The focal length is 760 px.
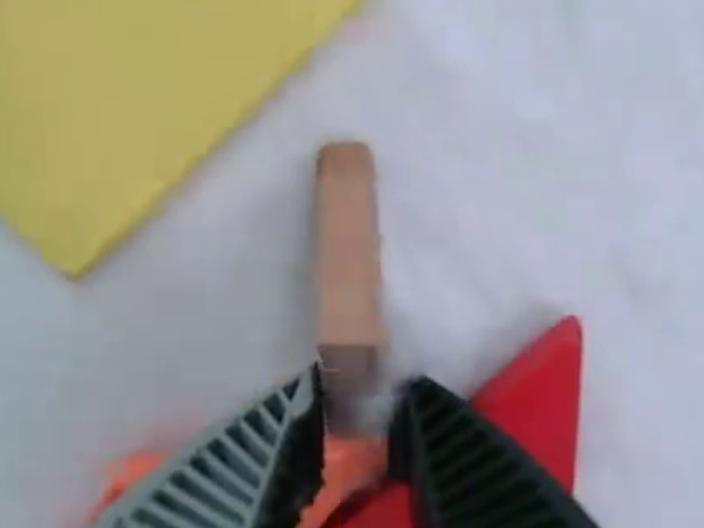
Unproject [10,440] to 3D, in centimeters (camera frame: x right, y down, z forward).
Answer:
(-6.5, 3.4, 14.6)

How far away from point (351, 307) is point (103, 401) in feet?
0.209

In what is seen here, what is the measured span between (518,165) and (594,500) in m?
0.065

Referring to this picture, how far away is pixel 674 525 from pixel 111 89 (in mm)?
122

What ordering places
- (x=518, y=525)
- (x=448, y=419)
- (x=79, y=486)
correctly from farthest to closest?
1. (x=79, y=486)
2. (x=448, y=419)
3. (x=518, y=525)

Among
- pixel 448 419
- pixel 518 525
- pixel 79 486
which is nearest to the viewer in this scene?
pixel 518 525

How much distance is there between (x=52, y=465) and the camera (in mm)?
148

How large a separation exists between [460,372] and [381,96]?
0.162ft

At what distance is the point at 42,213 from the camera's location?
0.122 meters

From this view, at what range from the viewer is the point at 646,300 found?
12.2 centimetres

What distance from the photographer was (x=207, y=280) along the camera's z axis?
0.424 feet

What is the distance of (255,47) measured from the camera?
10.8cm

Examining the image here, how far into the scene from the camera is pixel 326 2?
0.105m

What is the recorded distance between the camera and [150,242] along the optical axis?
0.127 meters

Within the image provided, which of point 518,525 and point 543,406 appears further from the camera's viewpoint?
point 543,406

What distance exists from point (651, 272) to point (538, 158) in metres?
0.026

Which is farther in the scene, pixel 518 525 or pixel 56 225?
pixel 56 225

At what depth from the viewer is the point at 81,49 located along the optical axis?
11.1 cm

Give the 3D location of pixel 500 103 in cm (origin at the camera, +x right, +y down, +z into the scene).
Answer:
(2.2, -2.4, 11.2)

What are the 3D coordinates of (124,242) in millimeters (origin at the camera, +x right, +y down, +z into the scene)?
(-38, -4, 128)

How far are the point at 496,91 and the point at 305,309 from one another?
1.88 inches

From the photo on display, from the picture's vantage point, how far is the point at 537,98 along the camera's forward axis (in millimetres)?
112
